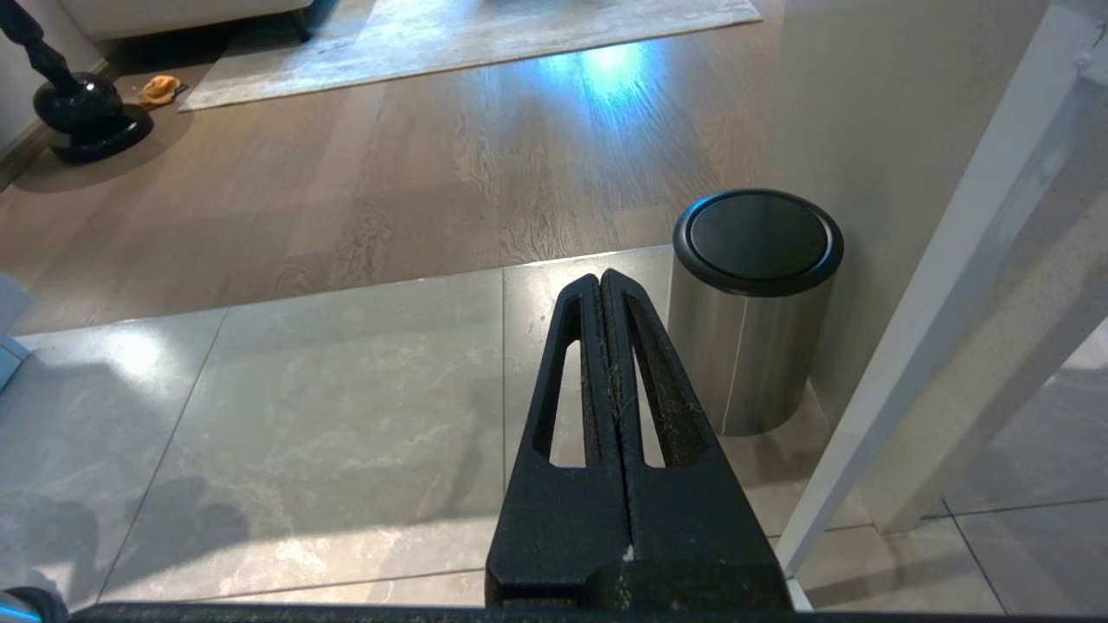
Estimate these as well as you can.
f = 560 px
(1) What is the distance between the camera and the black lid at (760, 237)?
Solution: 28in.
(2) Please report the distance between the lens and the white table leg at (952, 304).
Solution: 10in.
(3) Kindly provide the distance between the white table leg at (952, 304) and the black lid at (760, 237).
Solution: 18in.
